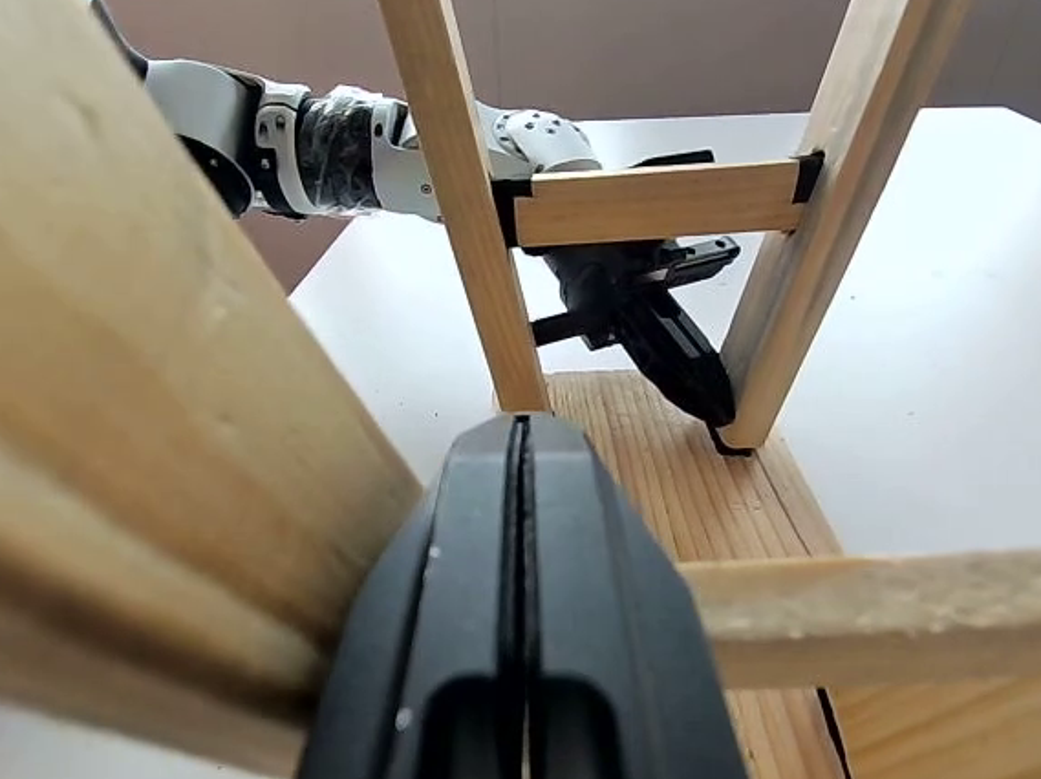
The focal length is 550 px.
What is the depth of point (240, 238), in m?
0.076
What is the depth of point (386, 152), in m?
0.303
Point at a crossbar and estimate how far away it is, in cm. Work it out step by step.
Pixel: (655, 203)
Opposite edges: (514, 213), (799, 192)
Span in pixels = sqrt((799 - 514)^2 + (213 - 192)^2) = 286 px
Actual span: about 10.4 cm
Distance from the camera = focal length * actual span / span in pixels = 550 * 10.4 / 286 = 20.0 cm
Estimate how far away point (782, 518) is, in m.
0.239
